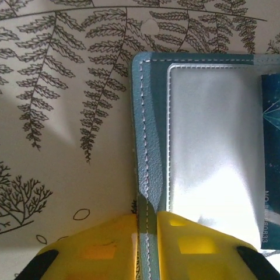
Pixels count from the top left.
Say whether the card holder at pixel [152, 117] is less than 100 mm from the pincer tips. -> Yes
